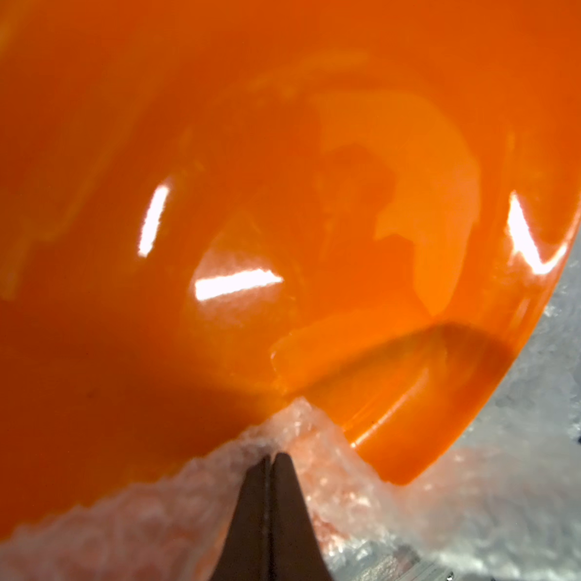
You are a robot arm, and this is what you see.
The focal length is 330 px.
Question: What's the fingertip-to-target distance if the target is the orange plate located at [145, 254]?
Answer: About 0.069 m.

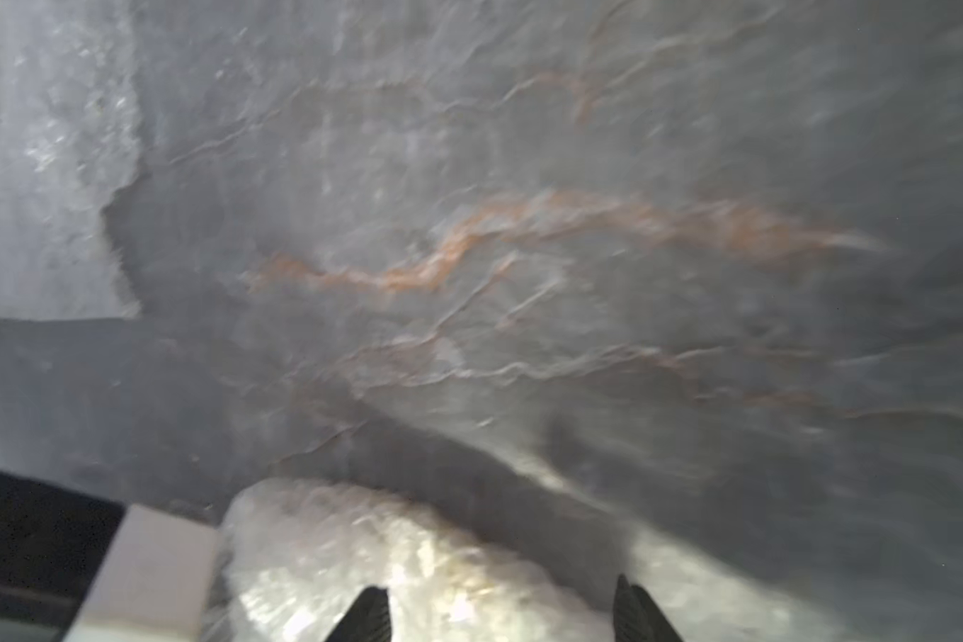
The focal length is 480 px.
Question: What's the fingertip-to-target distance if the target is the wrap located at [501, 592]?
Answer: About 0.031 m.

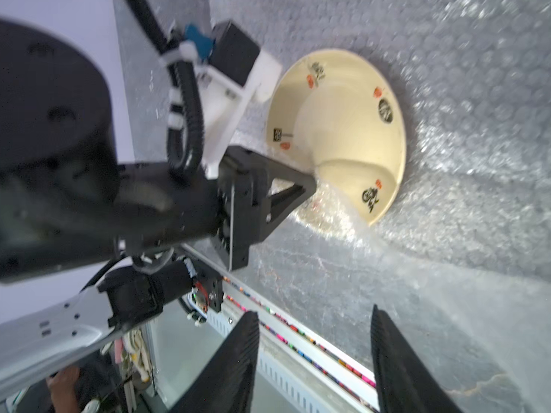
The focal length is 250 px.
Question: What's the fingertip-to-target distance if the target is the wrap located at [494, 121]?
Answer: About 0.160 m.

